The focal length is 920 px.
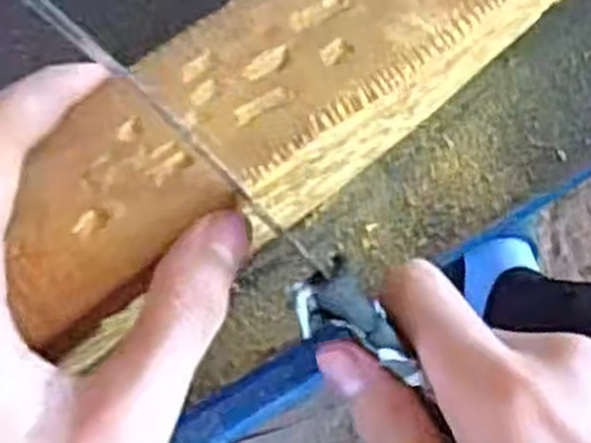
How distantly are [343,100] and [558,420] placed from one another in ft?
0.335

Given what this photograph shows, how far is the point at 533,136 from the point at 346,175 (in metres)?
0.060

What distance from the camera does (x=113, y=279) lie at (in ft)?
0.804

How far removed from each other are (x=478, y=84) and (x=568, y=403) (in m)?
0.115

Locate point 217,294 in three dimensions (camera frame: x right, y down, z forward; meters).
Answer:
(-0.018, 0.018, 0.231)

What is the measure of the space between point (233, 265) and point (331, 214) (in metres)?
0.053

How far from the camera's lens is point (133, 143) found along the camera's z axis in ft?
0.836

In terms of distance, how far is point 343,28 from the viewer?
0.849 feet

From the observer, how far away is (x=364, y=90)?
25.2cm

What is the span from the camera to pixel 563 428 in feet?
0.708

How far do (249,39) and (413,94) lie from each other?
49mm

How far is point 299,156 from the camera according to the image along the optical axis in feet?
0.821

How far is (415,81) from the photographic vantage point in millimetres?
260

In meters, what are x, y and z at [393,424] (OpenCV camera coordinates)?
(0.026, 0.053, 0.236)

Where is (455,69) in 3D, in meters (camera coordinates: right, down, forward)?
(0.048, -0.046, 0.272)

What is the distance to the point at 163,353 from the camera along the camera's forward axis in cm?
22.2

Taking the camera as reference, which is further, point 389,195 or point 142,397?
point 389,195

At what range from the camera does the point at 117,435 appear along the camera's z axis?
0.216 metres

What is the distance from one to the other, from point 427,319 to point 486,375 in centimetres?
2.2
